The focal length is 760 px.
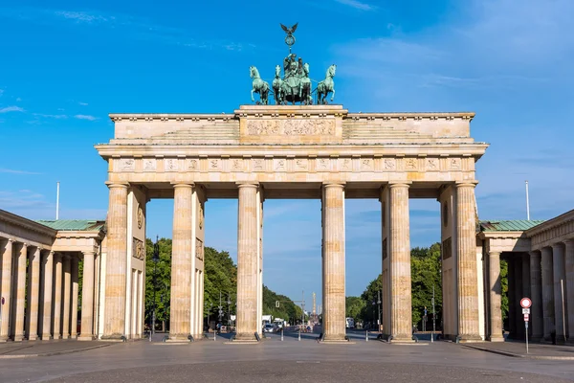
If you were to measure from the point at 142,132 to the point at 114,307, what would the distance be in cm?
1397

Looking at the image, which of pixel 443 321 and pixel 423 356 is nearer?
pixel 423 356

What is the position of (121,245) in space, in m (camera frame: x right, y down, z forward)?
(-12.81, 4.17, 58.97)

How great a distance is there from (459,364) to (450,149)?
95.4ft

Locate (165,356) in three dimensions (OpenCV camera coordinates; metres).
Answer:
(-6.06, 8.20, 37.97)

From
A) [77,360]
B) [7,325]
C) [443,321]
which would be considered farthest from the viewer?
[443,321]

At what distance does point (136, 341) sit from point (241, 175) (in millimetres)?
15461

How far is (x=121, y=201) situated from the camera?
59469 mm

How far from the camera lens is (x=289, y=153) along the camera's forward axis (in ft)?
194

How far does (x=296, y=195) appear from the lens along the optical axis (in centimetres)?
6675

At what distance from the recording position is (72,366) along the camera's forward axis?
3092 cm

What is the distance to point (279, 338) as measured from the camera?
2606 inches

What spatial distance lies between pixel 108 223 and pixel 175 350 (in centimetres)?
1832

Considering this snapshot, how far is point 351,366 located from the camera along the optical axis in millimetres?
30281

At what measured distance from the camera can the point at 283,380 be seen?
23641mm

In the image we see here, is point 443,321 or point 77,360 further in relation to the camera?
point 443,321

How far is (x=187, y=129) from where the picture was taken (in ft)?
199

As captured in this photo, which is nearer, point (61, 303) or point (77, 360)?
point (77, 360)

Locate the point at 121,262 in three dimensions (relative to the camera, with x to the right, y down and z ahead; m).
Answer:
(-12.79, 5.49, 58.88)

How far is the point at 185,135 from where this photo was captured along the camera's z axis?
60.5 m

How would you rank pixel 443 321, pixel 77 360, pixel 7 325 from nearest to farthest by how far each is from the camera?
1. pixel 77 360
2. pixel 7 325
3. pixel 443 321

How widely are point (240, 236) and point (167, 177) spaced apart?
286 inches

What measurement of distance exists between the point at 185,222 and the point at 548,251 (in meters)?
27.4
